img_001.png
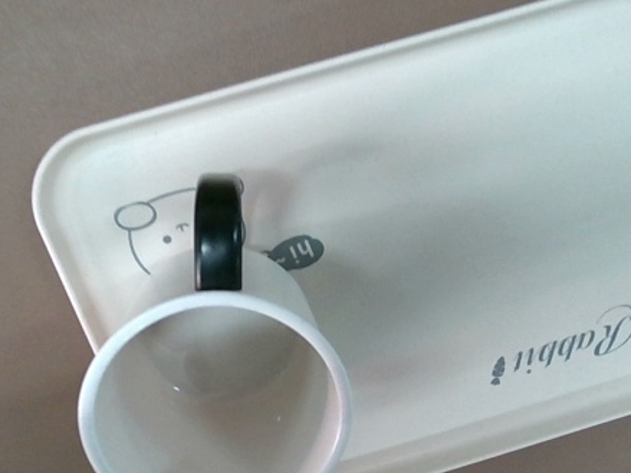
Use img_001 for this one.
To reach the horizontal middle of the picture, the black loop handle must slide right.
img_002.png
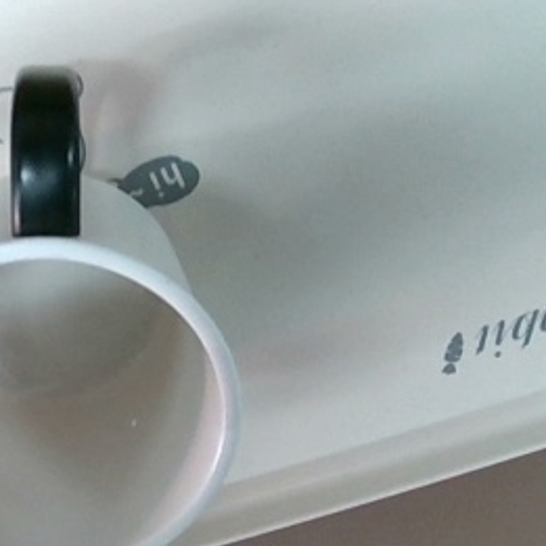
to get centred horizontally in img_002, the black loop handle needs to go right.
